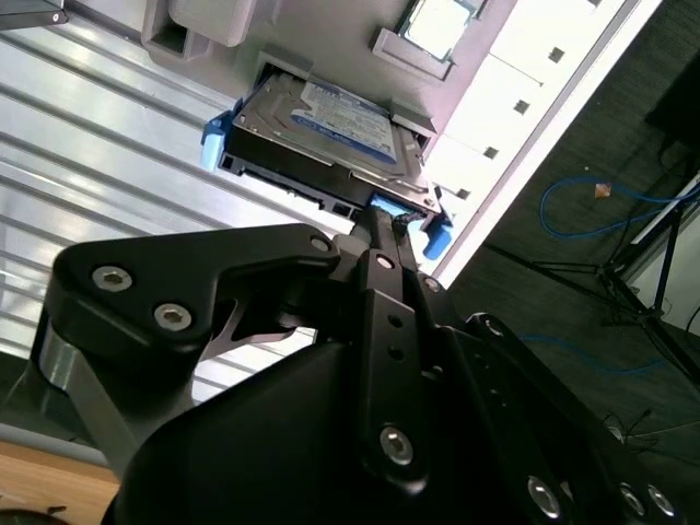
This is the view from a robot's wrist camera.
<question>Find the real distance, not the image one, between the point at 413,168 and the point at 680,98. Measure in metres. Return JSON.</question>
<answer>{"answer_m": 1.182}</answer>
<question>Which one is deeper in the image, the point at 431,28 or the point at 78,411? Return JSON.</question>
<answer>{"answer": "point at 431,28"}</answer>
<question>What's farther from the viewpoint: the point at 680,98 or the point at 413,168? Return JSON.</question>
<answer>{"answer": "point at 680,98"}</answer>
